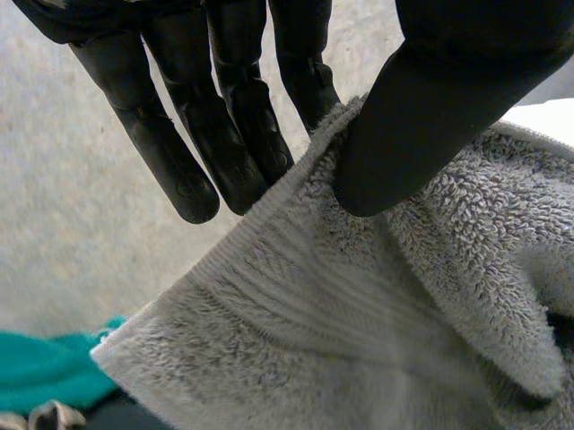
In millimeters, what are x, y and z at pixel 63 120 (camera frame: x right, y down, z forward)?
(-352, -153, 547)

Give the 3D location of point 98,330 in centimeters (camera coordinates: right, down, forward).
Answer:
(-33.7, 20.0, 62.1)

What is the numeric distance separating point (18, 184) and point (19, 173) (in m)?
0.017

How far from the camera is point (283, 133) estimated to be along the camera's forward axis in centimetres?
69.5

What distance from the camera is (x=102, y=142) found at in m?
0.574

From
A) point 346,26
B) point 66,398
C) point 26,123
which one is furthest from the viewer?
point 346,26

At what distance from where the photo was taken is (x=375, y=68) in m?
0.749

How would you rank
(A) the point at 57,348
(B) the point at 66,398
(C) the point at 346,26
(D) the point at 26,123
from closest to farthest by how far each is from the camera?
(B) the point at 66,398 < (A) the point at 57,348 < (D) the point at 26,123 < (C) the point at 346,26

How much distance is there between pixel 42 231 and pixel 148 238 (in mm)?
162

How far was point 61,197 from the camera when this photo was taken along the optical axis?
22.28 inches

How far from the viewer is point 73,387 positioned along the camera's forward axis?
1.011ft

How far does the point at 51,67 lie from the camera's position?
0.527 meters

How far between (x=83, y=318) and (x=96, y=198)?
0.213 meters

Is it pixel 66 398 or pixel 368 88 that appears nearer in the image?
pixel 66 398

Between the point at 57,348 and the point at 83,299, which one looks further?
the point at 83,299

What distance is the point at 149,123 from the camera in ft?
0.407

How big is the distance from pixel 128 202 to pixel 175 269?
148 millimetres

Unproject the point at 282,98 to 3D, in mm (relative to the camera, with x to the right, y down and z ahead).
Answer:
(-9, -230, 678)

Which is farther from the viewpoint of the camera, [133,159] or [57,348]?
[133,159]

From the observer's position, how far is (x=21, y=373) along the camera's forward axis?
1.077 feet

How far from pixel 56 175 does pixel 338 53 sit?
0.561 metres

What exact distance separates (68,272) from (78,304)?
5.9 centimetres

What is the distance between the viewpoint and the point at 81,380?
12.33 inches
